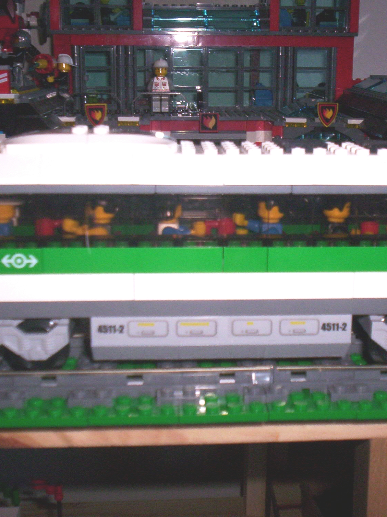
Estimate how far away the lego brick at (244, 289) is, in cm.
28.0
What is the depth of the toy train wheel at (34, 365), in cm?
28.2
